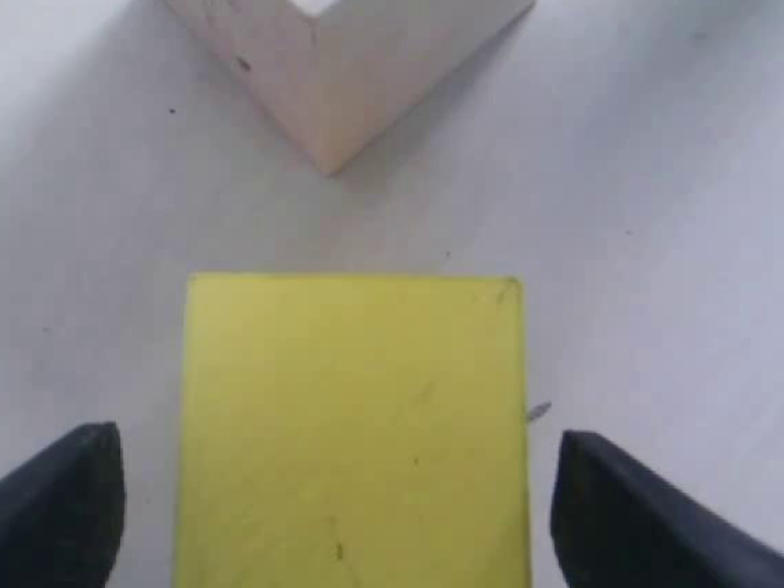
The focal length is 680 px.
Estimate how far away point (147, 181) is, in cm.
18.7
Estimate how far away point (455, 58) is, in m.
0.183
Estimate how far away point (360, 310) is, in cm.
11.5
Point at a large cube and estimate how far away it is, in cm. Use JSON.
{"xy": [336, 64], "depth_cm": 13.1}
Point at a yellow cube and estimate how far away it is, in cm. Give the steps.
Position in the image: (356, 482)
Endpoints: (182, 452), (526, 456)
Apparent size = √((526 − 182)² + (456 − 452)²) = 344 px
Physical size ≈ 5.6 cm
Depth = focal length × physical size ÷ apparent size = 680 × 5.6 ÷ 344 = 11.1 cm
